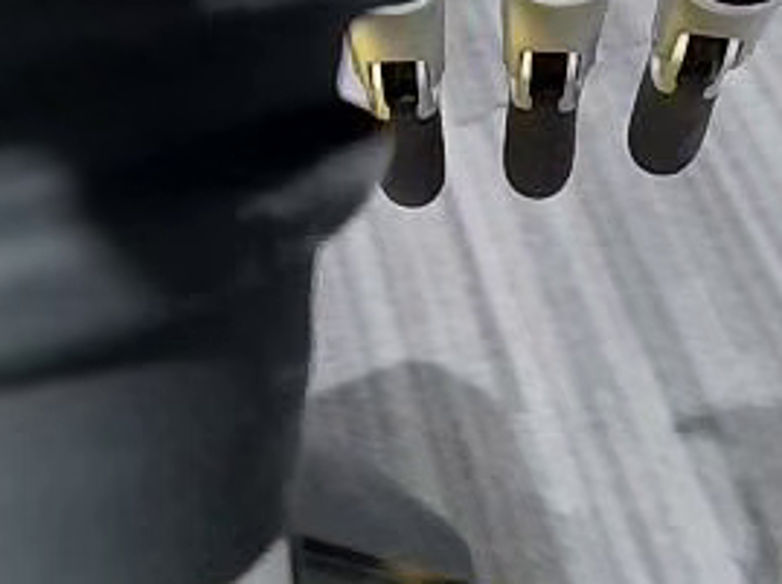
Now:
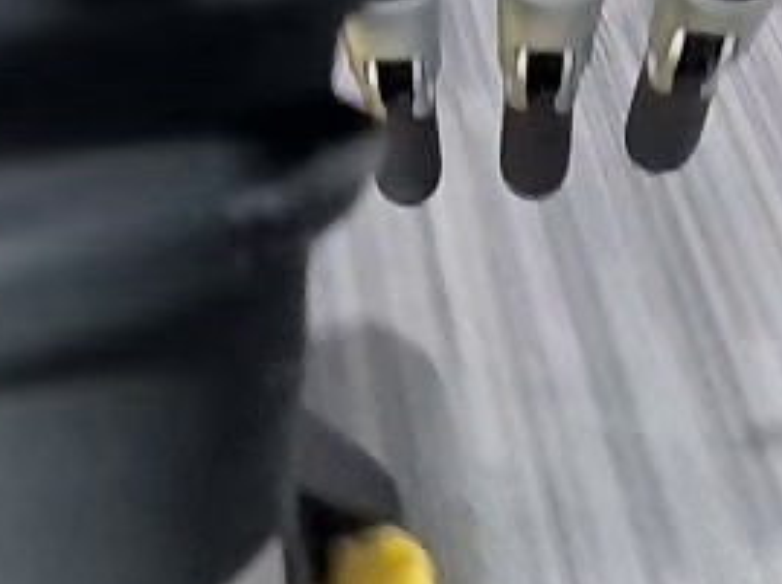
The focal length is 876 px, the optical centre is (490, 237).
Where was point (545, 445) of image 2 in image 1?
[635, 502]
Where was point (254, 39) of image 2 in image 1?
on the gripper
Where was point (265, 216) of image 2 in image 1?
on the gripper
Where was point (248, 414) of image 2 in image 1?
on the gripper
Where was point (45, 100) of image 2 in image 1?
on the gripper
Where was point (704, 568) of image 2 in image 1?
out of view
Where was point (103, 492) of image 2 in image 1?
on the gripper
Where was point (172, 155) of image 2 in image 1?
on the gripper
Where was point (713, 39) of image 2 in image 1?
on the gripper
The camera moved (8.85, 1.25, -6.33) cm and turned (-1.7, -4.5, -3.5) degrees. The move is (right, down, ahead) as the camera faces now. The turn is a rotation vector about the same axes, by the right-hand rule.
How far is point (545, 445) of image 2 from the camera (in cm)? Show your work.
In image 1: (635, 502)
Lens distortion: small
Corrected for the turn = (635, 502) rotated by (1.7, 4.5, 3.5) degrees = (689, 488)
Disparity in x = 689 - 545 = 144 px
Pixels from centre = 689 - 490 = 199 px
Depth = (focal length · move right - pixels from centre · move ahead) / disparity = (876 · 8.85 - 199 · (-6.33)) / 144 = (7752.6 - (-1259.67)) / 144 = 9012.27 / 144 = 62.6 cm
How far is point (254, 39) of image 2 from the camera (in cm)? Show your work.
In image 1: it moves with the camera, so can't triangulate
Estimated depth ≈ 5.2 cm
